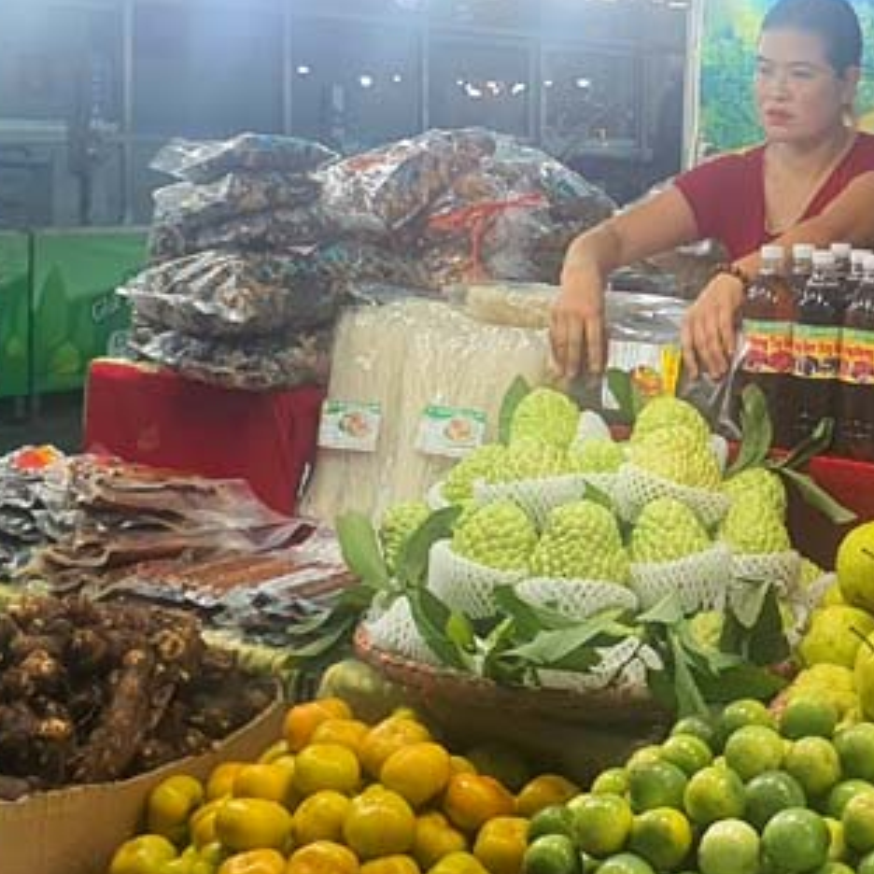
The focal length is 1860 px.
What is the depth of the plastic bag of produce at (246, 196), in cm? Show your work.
Opposite edges: (151, 211), (320, 183)
Actual size ≈ 37.5 cm
Apparent size = √((320 - 151)² + (211 - 183)²) = 171 px
Depth = focal length × actual size / apparent size = 1860 × 37.5 / 171 = 407.9 cm
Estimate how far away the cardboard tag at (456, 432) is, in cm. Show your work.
Opposite edges: (416, 431), (486, 431)
Actual size ≈ 14.0 cm
Apparent size = 486 - 416 = 70 px
Depth = focal length × actual size / apparent size = 1860 × 14.0 / 70 = 372.0 cm
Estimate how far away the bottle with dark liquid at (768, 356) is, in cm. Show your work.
Opposite edges: (776, 245), (774, 441)
Actual size ≈ 31.4 cm
Apparent size = √((776 - 774)² + (441 - 245)²) = 196 px
Depth = focal length × actual size / apparent size = 1860 × 31.4 / 196 = 298.0 cm
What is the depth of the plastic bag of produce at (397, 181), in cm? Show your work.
Opposite edges: (322, 203), (497, 145)
Actual size ≈ 41.5 cm
Apparent size = √((497 - 322)² + (203 - 145)²) = 184 px
Depth = focal length × actual size / apparent size = 1860 × 41.5 / 184 = 419.5 cm
